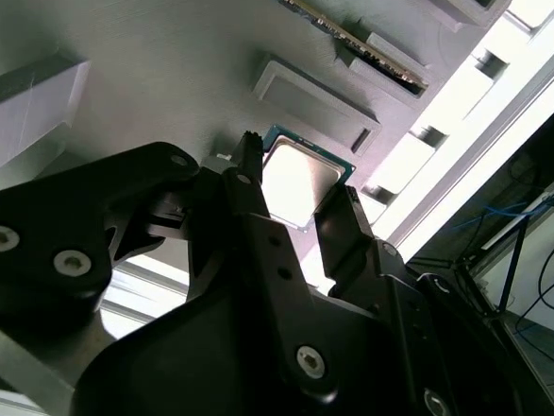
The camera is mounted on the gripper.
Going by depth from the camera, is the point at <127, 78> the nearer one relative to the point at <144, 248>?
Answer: No
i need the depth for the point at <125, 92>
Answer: 167 mm
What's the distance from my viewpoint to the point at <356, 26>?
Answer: 154 mm
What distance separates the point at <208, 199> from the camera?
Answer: 107 mm
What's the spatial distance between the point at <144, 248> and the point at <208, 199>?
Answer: 22 mm
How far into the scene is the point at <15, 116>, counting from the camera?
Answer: 124 mm
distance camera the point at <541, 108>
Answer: 181 mm
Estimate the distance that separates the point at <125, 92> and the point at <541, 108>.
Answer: 198 mm
